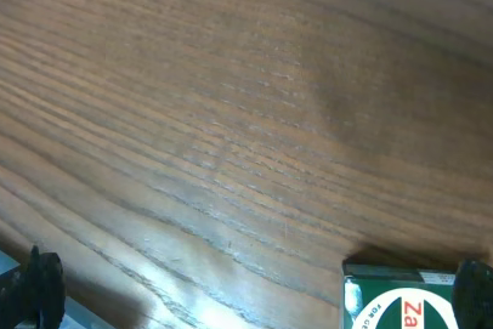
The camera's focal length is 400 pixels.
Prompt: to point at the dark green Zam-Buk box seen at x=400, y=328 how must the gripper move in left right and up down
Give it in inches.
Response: right by 2.6; down by 3.2

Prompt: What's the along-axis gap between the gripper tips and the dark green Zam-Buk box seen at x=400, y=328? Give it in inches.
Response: 2.3

